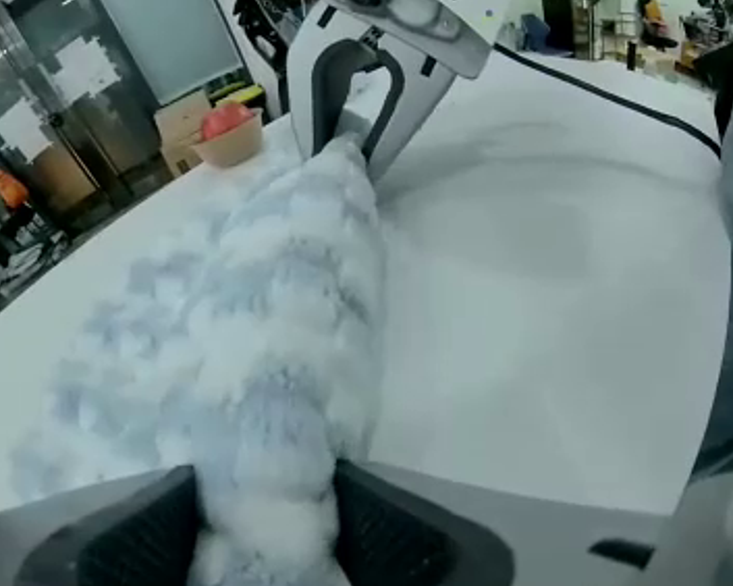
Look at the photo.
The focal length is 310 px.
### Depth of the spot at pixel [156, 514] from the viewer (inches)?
Approx. 2.2 in.

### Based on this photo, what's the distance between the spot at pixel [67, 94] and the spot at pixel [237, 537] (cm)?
Approx. 394.9 cm.

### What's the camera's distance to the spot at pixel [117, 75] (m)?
Approx. 2.115 m.

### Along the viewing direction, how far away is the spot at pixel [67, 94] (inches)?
Approx. 75.1 in.

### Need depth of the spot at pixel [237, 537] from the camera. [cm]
Approx. 6.8 cm.

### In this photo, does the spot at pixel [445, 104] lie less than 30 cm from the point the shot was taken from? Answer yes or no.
No.

